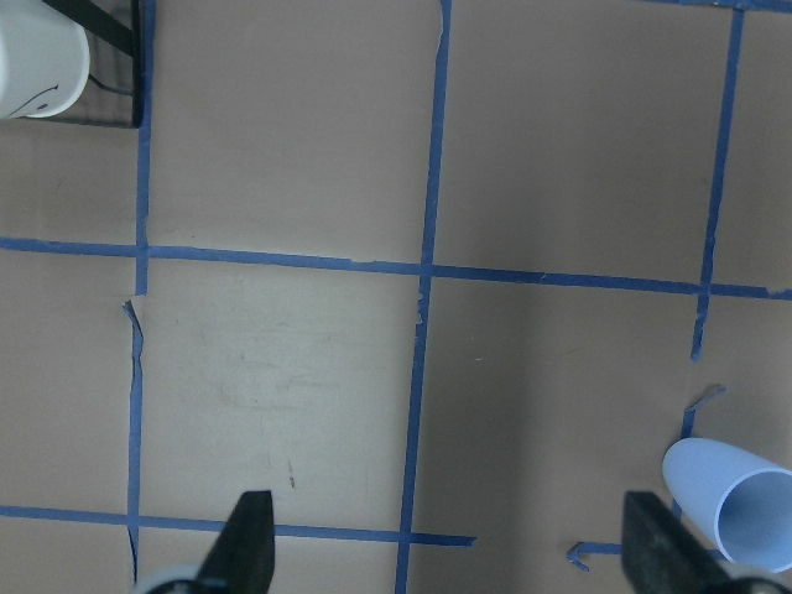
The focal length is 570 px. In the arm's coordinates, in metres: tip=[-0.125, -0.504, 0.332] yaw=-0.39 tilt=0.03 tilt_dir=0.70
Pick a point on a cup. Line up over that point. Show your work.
Cup: at (740, 529)
Where the gripper would land: (409, 333)
Offset right in the image ≈ 0.262 m
Offset up in the image ≈ -0.154 m
Image right, in the arm's axes = (cos(yaw), sin(yaw)) = (cos(-0.39), sin(-0.39)) = (0.925, -0.380)
Image up, in the arm's axes = (-sin(yaw), cos(yaw)) = (0.380, 0.925)
Move = offset right × image right + offset up × image up = 0.262 × (0.925, -0.380) + (-0.154) × (0.380, 0.925) = (0.184, -0.242) m
Goal = tip + move = (-0.125, -0.504) + (0.184, -0.242) = (0.059, -0.746) m
Distance to move = √(0.184² + (-0.242)²) = 0.304 m
Lined up to begin with (within 0.02 m)? 0.304 ≥ 0.02, so no
